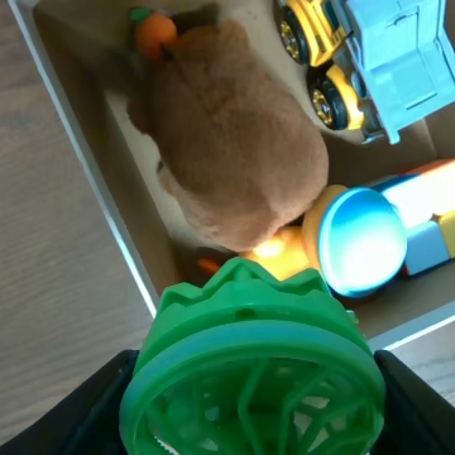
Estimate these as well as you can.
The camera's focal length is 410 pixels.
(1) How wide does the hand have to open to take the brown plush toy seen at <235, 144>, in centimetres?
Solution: That'd be about 7.2 cm.
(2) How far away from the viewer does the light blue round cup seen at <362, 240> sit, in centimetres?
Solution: It's roughly 19.1 cm from the lens.
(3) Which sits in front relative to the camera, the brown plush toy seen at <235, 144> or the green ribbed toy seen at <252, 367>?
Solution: the green ribbed toy
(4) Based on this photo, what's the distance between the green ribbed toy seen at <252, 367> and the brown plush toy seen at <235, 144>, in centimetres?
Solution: Best guess: 12.0 cm.
